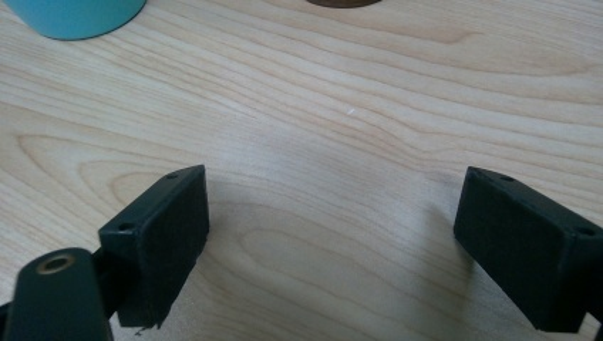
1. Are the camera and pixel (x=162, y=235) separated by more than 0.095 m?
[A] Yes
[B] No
B
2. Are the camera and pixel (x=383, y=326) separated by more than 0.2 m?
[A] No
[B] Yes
A
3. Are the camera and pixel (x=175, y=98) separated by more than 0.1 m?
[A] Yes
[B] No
A
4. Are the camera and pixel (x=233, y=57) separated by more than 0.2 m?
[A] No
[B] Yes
A
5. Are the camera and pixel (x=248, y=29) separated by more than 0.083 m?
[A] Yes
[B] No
A
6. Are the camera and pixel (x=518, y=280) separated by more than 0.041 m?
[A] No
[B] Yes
B
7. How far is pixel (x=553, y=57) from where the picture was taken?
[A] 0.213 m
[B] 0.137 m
B
